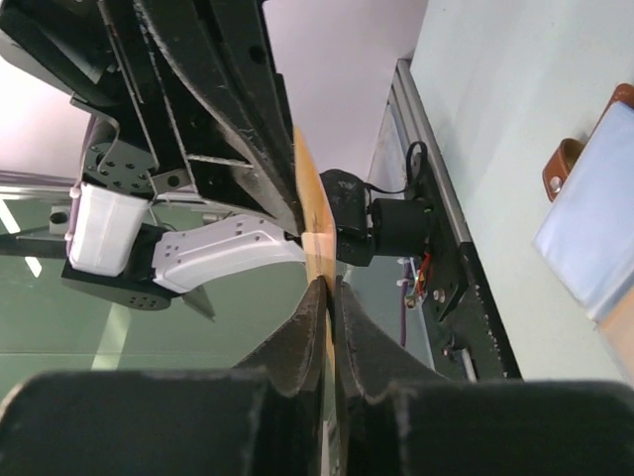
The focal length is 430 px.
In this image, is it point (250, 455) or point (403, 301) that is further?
point (403, 301)

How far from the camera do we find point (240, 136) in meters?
0.172

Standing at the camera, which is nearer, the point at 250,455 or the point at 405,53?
the point at 250,455

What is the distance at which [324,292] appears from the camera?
127 mm

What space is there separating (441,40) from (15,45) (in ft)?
1.335

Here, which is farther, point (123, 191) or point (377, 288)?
point (377, 288)

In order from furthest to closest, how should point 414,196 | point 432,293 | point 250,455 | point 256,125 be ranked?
point 414,196 → point 432,293 → point 256,125 → point 250,455

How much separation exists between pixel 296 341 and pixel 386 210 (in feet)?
1.200

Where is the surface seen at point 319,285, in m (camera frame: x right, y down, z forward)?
(0.001, 0.015, 0.133)

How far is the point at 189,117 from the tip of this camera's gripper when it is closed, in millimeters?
111

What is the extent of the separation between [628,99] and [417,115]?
0.341 m

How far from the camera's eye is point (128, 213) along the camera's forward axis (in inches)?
15.33

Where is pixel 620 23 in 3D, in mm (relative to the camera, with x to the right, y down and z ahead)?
(163, -115, 219)

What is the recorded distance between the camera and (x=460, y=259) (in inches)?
15.28

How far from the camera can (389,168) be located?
0.666 meters

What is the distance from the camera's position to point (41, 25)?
22.7 cm

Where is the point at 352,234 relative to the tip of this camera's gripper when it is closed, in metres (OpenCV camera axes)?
(0.030, -0.020, 0.268)

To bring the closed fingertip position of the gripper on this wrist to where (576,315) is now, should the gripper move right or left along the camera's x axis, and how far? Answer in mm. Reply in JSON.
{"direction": "right", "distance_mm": 147}

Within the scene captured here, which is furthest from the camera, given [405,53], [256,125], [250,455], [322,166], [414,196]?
[322,166]

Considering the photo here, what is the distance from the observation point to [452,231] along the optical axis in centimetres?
40.3

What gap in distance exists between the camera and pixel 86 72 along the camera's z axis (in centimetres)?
25.0

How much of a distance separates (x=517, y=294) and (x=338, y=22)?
1.533 ft

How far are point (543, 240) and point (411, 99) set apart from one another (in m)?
0.359

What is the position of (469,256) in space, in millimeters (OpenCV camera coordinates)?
(137, 16, 378)

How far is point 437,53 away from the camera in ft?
1.613

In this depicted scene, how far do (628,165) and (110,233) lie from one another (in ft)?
1.364

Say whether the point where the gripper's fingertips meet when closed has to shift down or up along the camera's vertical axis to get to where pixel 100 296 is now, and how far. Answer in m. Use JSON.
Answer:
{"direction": "down", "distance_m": 0.050}
